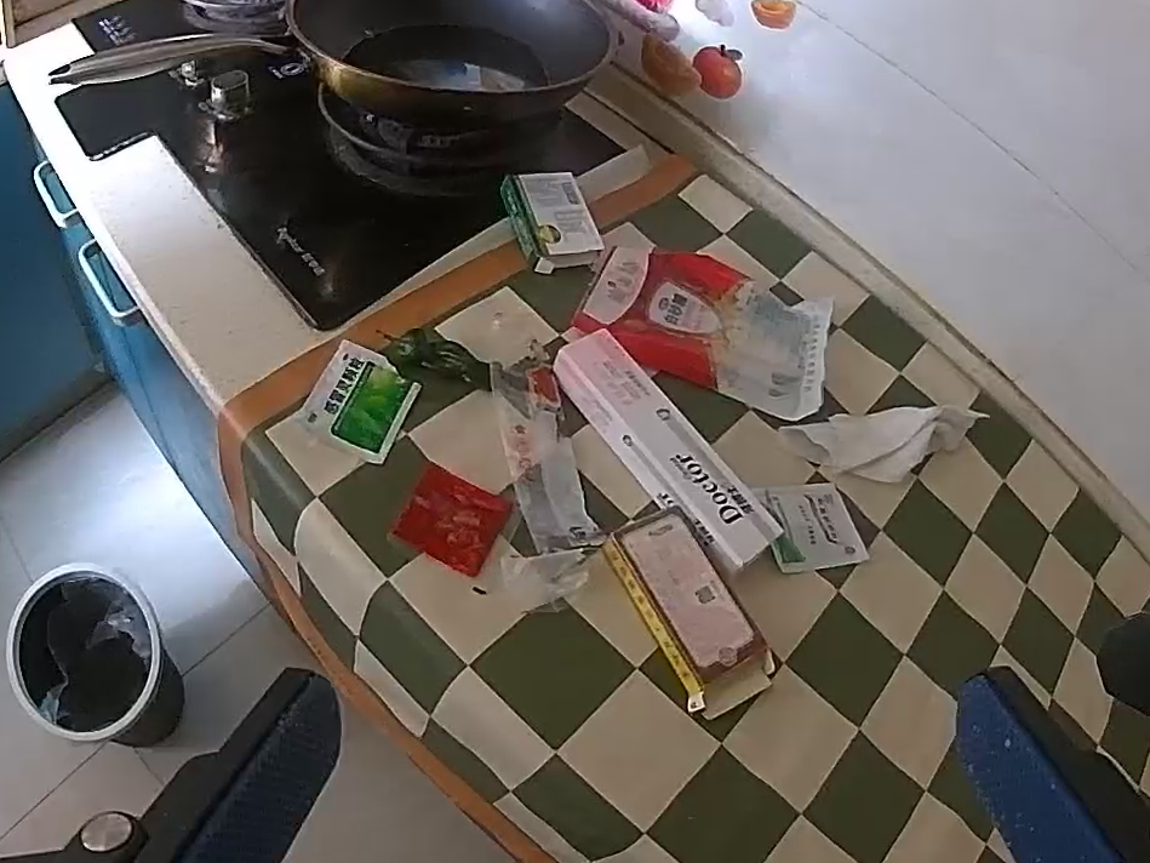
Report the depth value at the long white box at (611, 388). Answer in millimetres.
approximately 545mm
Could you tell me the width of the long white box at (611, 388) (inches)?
approximately 2.2in
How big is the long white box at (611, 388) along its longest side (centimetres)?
approximately 21.2cm
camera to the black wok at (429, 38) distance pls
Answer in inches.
approximately 26.0in
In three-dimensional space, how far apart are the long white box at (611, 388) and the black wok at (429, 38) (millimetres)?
approximately 451mm
